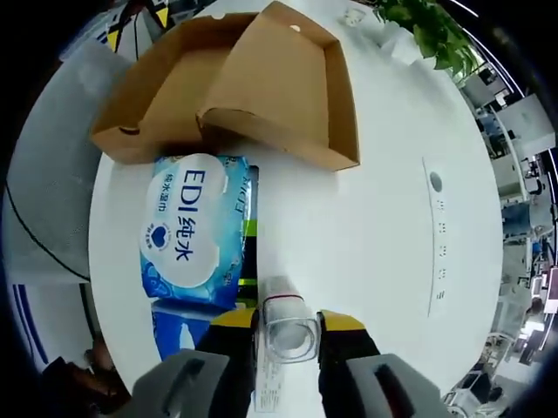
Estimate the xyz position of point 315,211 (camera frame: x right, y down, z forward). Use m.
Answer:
(0.032, -0.016, 0.211)

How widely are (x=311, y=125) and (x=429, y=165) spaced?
248mm

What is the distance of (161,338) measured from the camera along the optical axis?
11.7 cm

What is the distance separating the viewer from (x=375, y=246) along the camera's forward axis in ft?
0.721

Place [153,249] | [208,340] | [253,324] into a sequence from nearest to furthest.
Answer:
1. [208,340]
2. [253,324]
3. [153,249]

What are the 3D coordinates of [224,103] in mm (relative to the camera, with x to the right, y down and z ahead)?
(-53, -103, 124)

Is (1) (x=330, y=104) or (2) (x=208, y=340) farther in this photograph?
(1) (x=330, y=104)

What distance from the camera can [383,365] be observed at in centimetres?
4.8

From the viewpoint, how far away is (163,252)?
0.384 ft

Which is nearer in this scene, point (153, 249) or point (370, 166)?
point (153, 249)

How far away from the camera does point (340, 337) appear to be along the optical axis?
0.075 m

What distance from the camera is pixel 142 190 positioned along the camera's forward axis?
0.586 feet

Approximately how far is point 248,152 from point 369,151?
17.0 centimetres

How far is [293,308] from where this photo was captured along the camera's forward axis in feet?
0.342

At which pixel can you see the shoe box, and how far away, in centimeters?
[157, 96], 18.7 centimeters

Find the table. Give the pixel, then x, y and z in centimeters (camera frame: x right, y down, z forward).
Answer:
(392, 244), at (14.7, 2.7, 22.5)

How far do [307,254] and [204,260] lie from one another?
11.6cm

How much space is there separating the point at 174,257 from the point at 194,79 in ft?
0.924

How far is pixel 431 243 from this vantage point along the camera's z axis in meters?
0.240

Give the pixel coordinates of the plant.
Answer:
(432, 30)

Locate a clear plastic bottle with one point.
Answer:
(288, 326)
